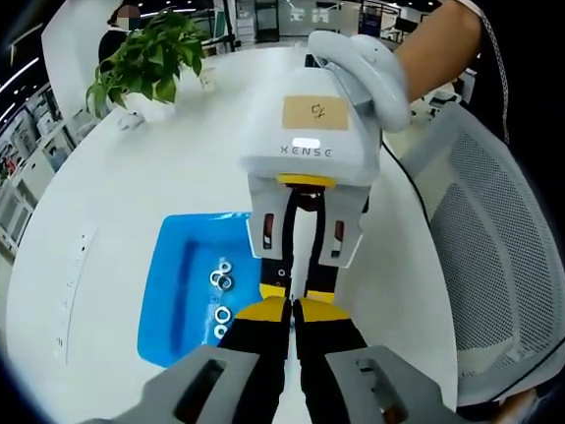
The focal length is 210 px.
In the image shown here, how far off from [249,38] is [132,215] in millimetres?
6544

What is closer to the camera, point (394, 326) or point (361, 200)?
point (361, 200)

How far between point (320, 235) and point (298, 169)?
0.080m

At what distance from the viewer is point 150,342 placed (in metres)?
0.148

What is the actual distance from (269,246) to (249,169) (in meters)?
0.081

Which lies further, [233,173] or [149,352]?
[233,173]

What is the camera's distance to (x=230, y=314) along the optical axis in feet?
0.656

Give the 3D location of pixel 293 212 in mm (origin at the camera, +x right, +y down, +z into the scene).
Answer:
(8, 0, 155)

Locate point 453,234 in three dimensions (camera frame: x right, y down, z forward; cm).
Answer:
(26.7, 3.9, 24.4)

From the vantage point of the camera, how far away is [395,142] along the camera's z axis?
5.387ft

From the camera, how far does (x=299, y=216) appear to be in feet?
0.910

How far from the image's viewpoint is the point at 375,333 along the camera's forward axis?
0.586 feet

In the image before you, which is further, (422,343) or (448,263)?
(448,263)

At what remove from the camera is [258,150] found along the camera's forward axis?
0.249 feet

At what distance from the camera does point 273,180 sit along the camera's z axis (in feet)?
0.462

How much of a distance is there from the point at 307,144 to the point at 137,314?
0.921ft

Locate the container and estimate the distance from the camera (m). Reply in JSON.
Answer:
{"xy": [174, 291], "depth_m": 0.210}

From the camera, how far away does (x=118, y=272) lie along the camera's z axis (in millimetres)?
230
